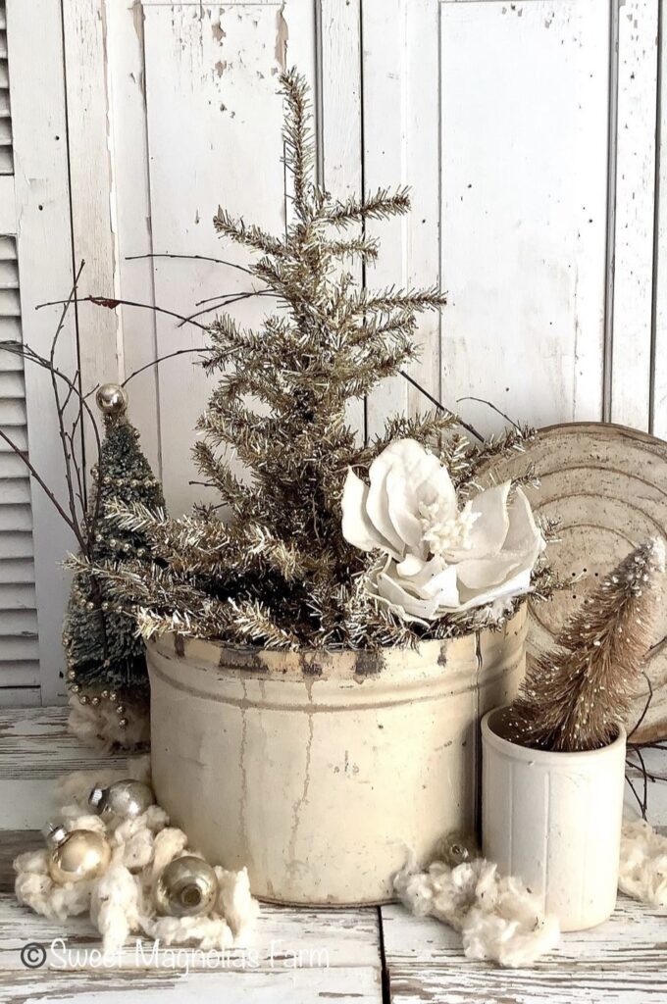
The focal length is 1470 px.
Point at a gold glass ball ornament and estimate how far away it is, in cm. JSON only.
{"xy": [76, 854], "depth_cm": 94.3}
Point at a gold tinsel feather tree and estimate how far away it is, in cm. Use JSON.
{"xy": [289, 435], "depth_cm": 96.4}
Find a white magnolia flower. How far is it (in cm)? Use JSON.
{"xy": [436, 536], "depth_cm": 91.7}
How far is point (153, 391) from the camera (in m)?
1.25
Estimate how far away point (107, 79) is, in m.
1.19
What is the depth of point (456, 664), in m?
0.94
